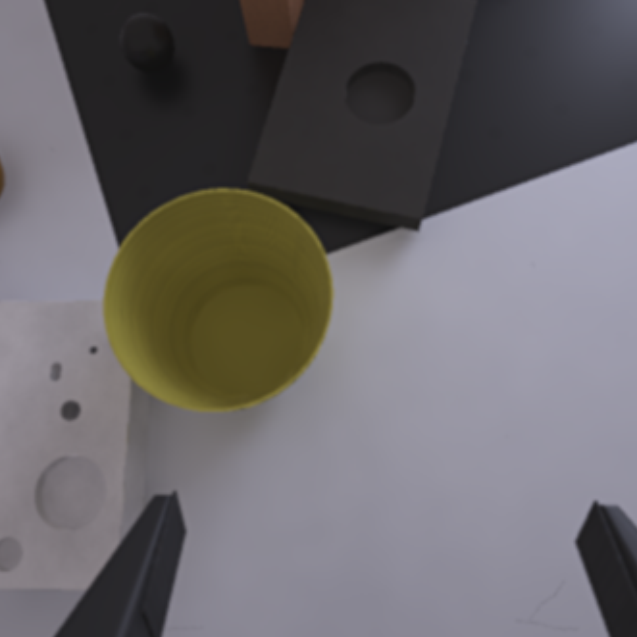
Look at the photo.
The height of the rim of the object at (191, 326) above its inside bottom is 7.4 cm.
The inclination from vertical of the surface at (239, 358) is 90 deg.
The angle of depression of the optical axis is 74 deg.
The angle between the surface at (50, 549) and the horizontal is 0 deg.
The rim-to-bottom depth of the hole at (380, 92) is 0.8 cm.
